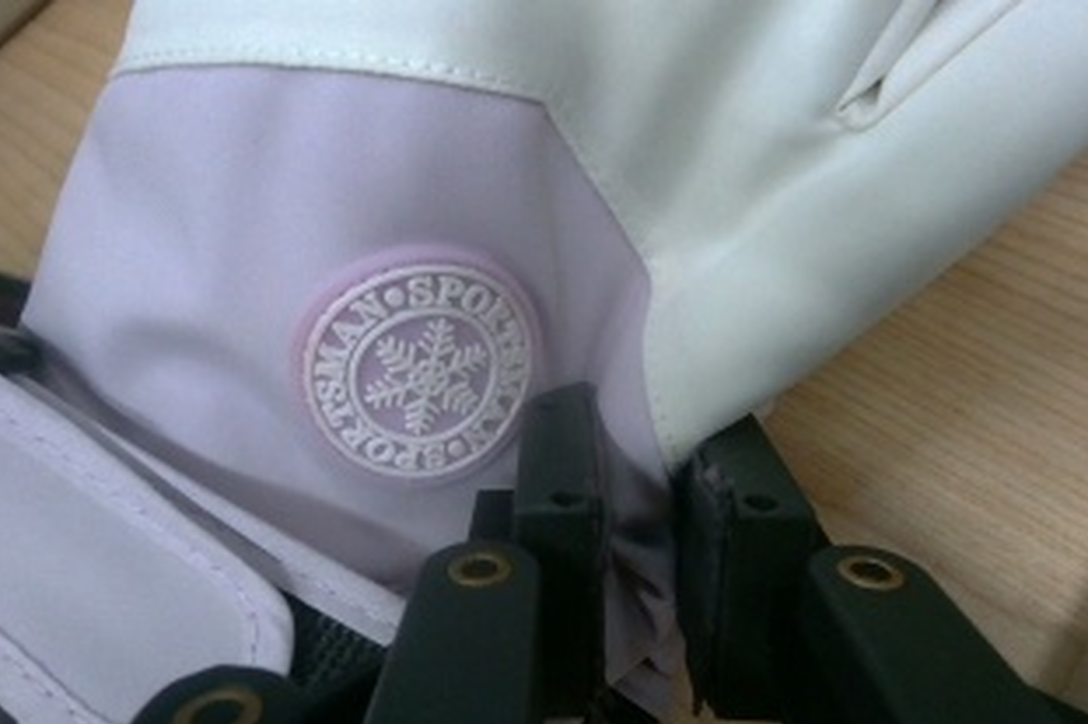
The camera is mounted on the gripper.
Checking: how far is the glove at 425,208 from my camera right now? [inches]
Depth: 3.1 inches.
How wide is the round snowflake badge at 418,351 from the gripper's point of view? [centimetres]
My estimate is 2.5 centimetres.
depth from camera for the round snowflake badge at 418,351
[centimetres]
The depth is 8.3 centimetres.
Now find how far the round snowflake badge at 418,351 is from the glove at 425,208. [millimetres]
Straight line: 15 millimetres.
